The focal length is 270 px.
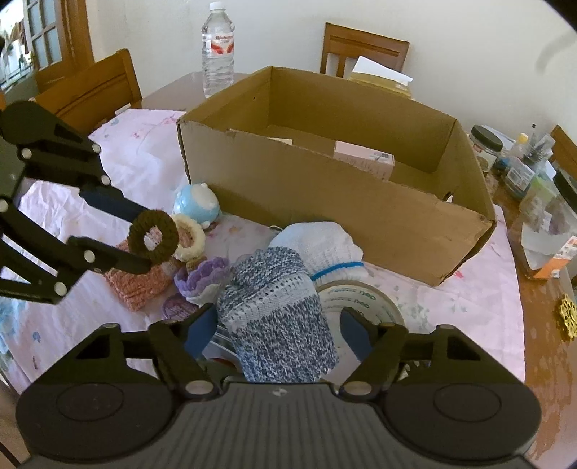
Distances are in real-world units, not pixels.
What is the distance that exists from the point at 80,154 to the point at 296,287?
0.167 metres

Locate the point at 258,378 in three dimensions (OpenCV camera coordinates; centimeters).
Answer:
(-1.1, 6.8, 12.7)

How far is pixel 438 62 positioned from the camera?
0.843 meters

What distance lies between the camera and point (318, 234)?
0.219 metres

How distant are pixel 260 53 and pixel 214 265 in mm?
1358

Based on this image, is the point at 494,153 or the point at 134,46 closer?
the point at 494,153

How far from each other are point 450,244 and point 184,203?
24.2 cm

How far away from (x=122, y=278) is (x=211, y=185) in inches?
5.09

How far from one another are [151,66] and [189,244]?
5.781 ft

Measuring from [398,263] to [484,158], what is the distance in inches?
13.80

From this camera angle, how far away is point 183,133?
22.6 centimetres

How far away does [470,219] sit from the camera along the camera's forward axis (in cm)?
17.0

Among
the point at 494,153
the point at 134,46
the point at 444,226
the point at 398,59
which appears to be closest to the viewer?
the point at 444,226

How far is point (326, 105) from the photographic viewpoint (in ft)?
1.169

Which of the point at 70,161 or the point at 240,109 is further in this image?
the point at 240,109

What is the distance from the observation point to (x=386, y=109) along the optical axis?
323 mm

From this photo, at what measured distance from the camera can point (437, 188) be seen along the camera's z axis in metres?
0.326

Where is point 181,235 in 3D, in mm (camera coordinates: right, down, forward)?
(-85, -11, 223)

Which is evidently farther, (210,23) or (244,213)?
(210,23)

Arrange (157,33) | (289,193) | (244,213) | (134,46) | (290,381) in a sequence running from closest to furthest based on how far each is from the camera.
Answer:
(290,381), (289,193), (244,213), (157,33), (134,46)

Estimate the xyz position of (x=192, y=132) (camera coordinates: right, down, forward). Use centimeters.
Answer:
(-7.9, -10.4, 22.0)

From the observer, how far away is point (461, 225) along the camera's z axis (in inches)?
6.97

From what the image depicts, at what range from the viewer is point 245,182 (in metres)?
0.241
